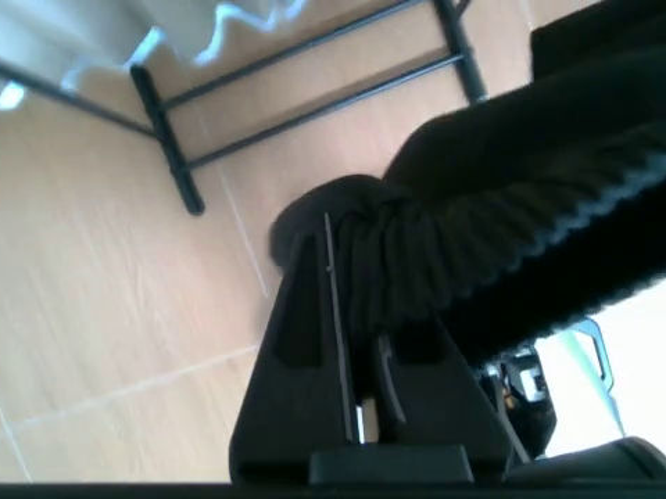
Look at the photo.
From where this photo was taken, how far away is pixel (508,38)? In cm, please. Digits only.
111.9
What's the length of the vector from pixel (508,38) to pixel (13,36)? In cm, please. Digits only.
110.7
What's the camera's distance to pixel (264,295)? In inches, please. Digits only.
46.1
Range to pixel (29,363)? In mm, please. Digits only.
1176
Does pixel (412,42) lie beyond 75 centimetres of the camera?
Yep.
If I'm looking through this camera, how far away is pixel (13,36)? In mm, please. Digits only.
884
